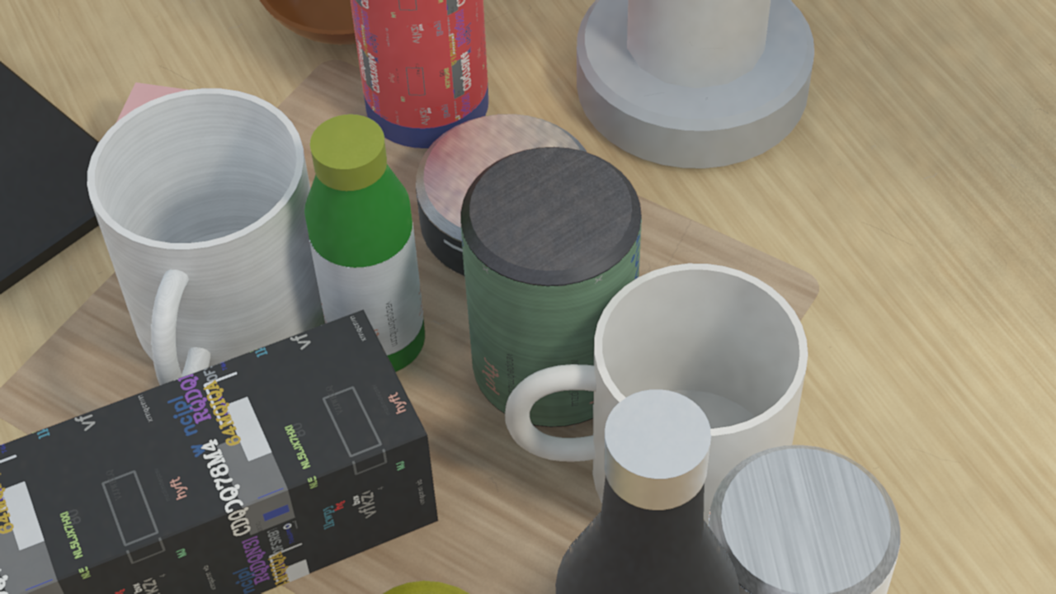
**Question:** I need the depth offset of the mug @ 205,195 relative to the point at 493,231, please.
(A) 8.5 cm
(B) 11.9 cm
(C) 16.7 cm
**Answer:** B

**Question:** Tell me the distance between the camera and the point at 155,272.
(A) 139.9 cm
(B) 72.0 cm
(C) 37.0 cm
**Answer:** B

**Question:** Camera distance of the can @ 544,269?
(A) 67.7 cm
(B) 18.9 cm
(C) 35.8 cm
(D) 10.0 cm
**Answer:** A

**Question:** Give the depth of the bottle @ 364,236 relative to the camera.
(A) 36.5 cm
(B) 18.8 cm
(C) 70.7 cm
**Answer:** C

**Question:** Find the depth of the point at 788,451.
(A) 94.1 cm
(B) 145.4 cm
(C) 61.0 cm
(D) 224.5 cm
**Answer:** C

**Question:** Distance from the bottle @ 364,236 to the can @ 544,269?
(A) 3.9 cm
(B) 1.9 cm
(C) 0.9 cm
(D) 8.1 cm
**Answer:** D

